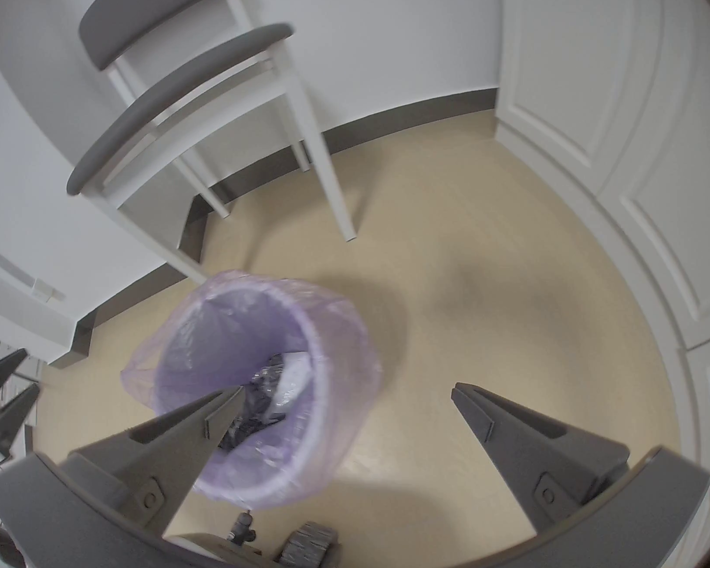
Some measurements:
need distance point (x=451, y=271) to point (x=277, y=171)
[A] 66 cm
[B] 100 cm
A

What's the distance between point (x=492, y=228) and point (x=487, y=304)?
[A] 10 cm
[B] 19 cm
B

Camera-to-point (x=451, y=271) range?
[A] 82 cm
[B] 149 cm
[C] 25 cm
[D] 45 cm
D

